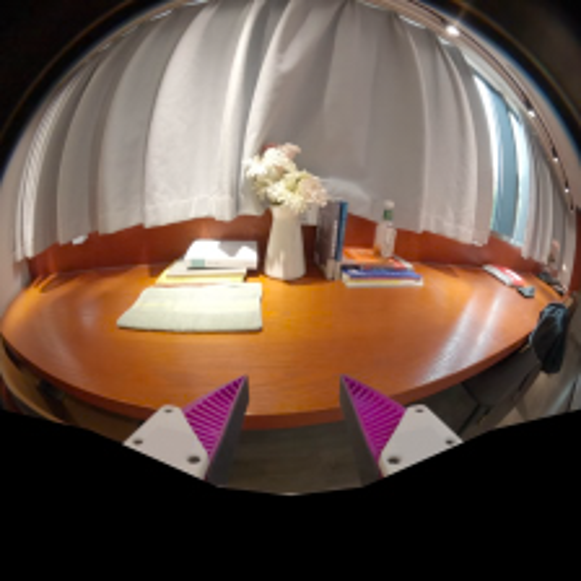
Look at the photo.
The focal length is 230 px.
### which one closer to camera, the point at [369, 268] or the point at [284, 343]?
The point at [284, 343]

